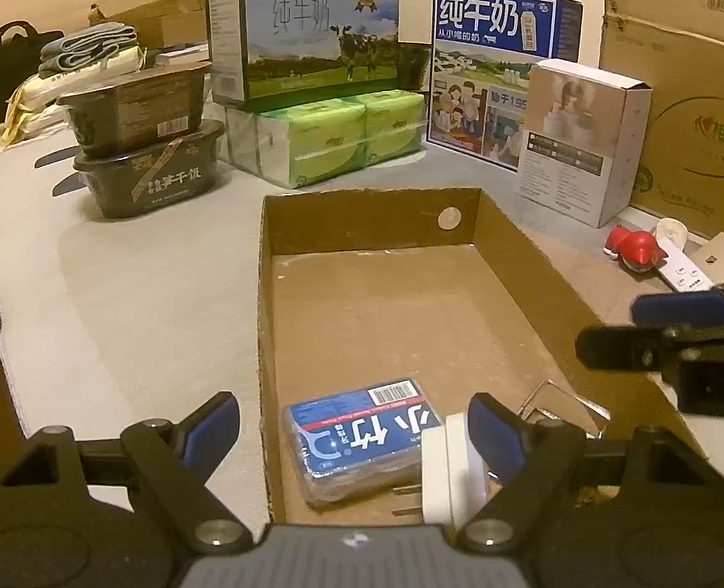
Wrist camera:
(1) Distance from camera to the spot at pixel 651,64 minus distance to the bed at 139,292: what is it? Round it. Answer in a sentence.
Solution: That's about 8cm.
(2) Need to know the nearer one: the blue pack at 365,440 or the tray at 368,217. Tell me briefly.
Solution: The blue pack, it seems.
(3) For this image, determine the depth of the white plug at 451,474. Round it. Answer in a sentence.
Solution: I'd say 18cm.
